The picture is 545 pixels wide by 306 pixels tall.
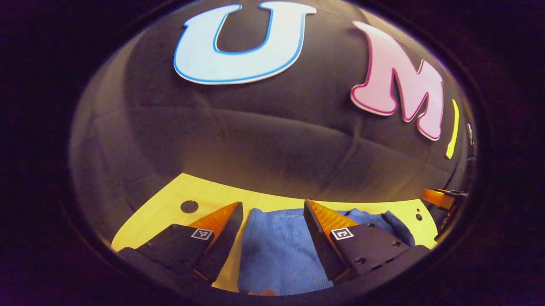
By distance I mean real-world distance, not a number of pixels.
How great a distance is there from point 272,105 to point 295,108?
0.040 m

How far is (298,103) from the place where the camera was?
0.211m

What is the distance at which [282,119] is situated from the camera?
235 millimetres

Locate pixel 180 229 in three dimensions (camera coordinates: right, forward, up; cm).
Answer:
(-6.4, 6.5, -5.7)

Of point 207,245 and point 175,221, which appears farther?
point 175,221

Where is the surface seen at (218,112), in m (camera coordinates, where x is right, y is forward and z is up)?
(-0.107, 0.243, 0.101)

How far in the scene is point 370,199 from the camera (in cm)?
35.7

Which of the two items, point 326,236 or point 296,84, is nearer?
point 326,236

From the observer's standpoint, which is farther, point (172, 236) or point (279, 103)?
point (279, 103)

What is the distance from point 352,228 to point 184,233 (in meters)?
0.112

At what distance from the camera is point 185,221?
27.7cm

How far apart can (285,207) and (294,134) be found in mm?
243

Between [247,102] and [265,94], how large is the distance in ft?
0.119

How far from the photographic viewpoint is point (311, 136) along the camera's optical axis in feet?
0.807

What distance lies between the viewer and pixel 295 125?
23.8 cm

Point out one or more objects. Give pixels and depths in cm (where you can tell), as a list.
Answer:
- black cloth wall (264,127): 25.0 cm
- garment (277,250)

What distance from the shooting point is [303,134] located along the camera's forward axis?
246mm

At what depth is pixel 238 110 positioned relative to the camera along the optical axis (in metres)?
0.235
